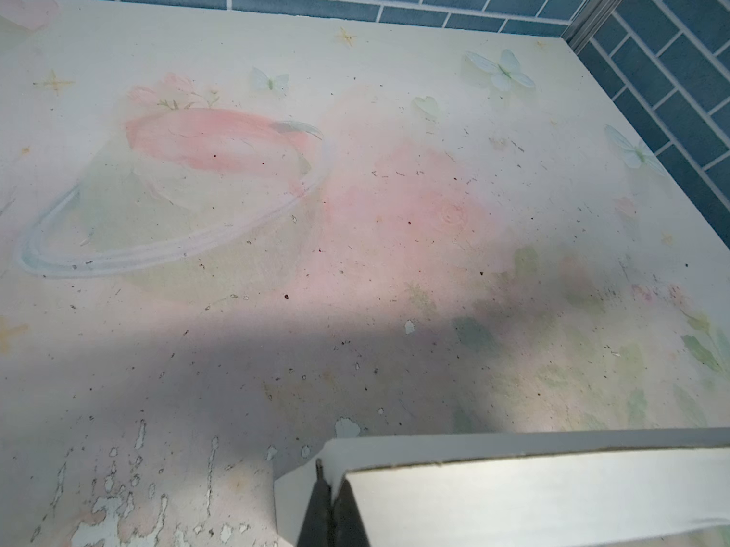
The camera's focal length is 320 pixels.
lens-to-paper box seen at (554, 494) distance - 105 millimetres
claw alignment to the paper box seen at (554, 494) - 74 millimetres to the right / 10 millimetres down
